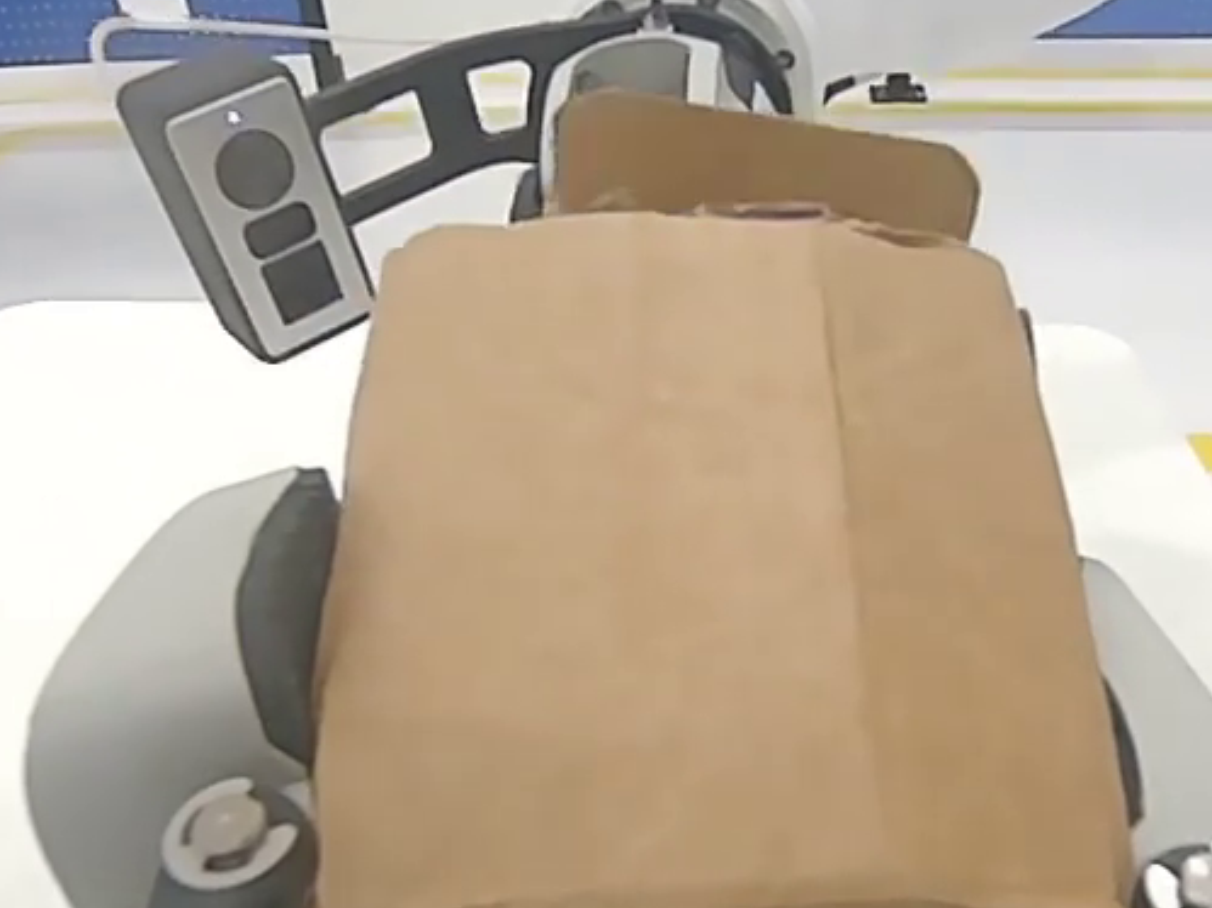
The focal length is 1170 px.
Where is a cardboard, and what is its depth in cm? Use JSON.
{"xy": [722, 812], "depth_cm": 8.8}
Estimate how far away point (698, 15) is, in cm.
29.1
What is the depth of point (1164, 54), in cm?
297.8
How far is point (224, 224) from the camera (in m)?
0.27
